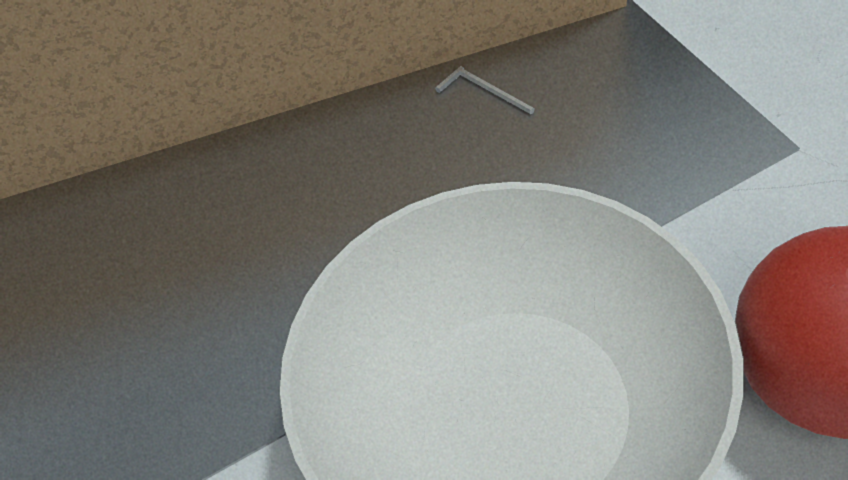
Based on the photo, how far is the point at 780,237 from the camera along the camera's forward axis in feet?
1.29

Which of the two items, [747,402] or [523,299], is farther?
[523,299]

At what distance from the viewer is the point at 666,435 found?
1.104 ft

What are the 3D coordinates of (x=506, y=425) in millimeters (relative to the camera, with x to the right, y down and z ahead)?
(27, 61, 356)

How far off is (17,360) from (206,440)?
0.278 feet

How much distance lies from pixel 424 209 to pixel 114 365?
127 millimetres

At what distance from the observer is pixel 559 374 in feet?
1.20

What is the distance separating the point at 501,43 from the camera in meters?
0.47

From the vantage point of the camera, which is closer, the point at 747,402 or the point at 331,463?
the point at 331,463

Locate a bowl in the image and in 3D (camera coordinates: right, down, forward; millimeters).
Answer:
(512, 347), at (30, 37, 374)

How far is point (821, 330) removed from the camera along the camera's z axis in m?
0.31

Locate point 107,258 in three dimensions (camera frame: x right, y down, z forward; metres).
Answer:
(-0.124, 0.007, 0.425)

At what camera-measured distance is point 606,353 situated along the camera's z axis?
1.206ft

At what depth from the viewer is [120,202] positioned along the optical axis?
44.2 cm

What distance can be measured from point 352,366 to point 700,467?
11.8 centimetres

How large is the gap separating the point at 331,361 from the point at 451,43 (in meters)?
0.17

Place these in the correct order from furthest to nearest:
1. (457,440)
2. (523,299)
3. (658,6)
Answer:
1. (658,6)
2. (523,299)
3. (457,440)

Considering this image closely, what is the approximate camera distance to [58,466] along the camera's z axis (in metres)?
0.37
